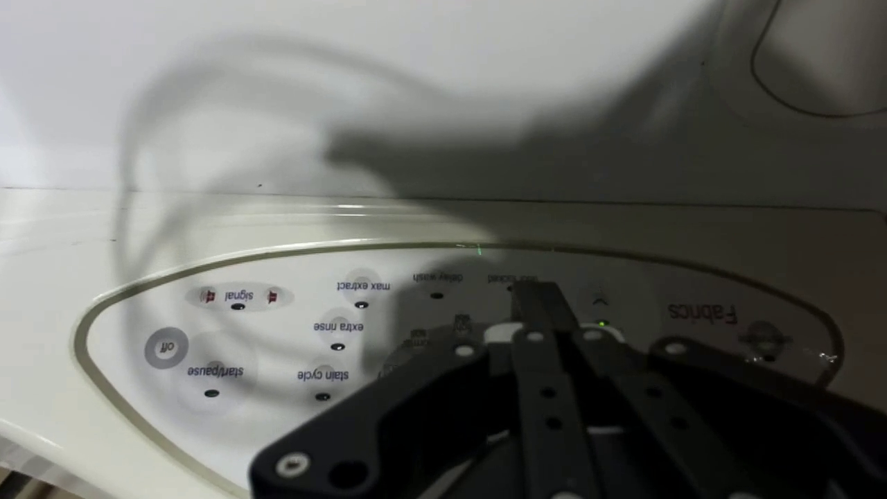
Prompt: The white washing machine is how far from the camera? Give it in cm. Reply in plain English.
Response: Its depth is about 25.2 centimetres.

